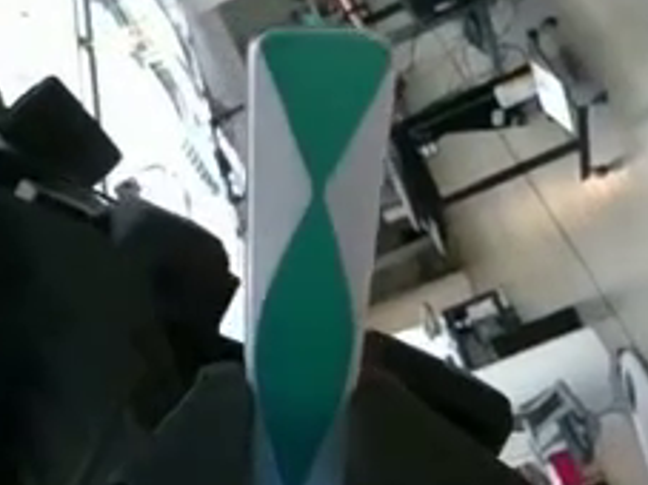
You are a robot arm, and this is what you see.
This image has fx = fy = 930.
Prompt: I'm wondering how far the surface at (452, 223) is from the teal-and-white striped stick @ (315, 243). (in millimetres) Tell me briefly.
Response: The Euclidean distance from the teal-and-white striped stick @ (315, 243) to the surface at (452, 223) measures 5140mm.

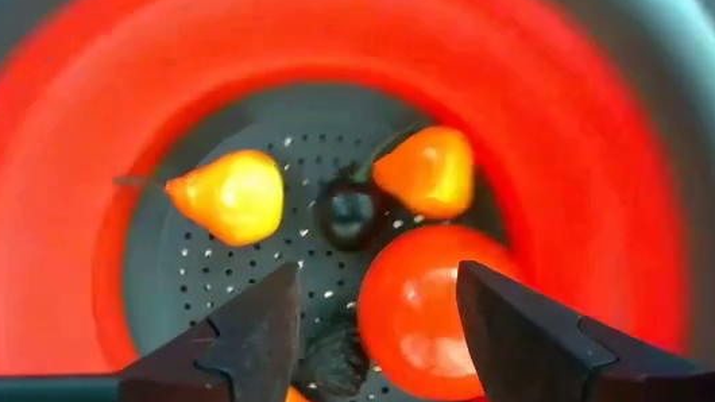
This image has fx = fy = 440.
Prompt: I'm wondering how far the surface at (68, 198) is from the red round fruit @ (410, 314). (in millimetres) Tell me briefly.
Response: The Euclidean distance from the red round fruit @ (410, 314) to the surface at (68, 198) measures 104mm.

